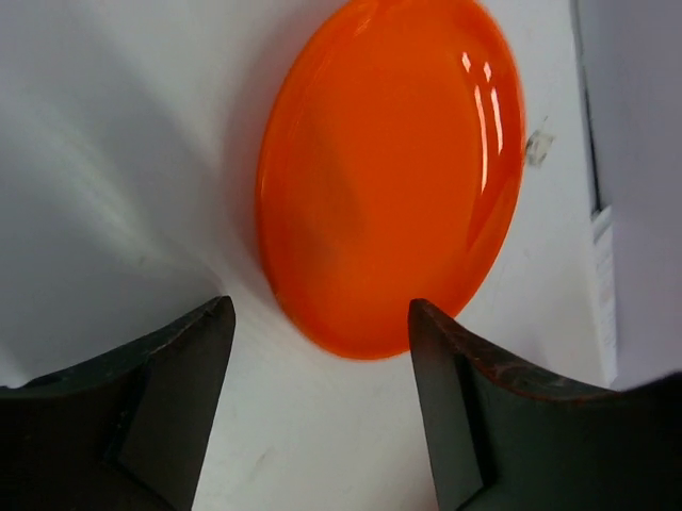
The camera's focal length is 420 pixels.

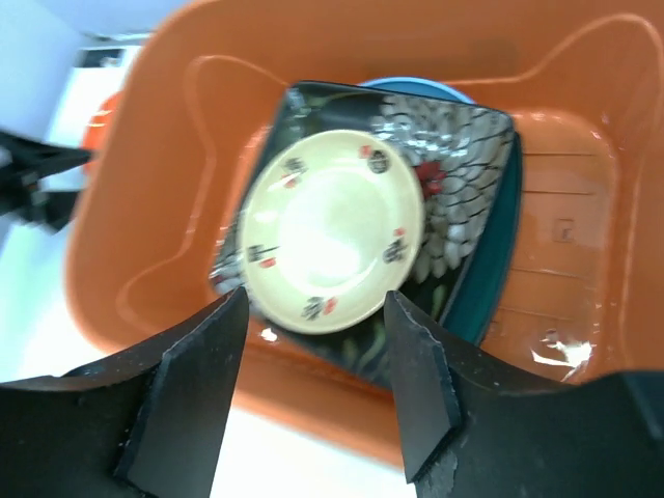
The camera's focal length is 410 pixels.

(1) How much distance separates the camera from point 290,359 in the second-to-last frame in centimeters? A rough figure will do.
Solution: It's about 18 centimeters away.
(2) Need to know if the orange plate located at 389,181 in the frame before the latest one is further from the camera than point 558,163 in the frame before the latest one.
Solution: no
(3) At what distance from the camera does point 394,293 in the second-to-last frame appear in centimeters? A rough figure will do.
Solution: Point 394,293 in the second-to-last frame sits about 20 centimeters away.
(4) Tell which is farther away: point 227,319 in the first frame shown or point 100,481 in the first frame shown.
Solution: Point 227,319 in the first frame shown is the farther one.
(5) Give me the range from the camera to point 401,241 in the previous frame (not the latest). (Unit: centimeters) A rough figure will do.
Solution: It's about 19 centimeters away.
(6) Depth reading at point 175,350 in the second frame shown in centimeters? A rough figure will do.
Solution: 9 centimeters.
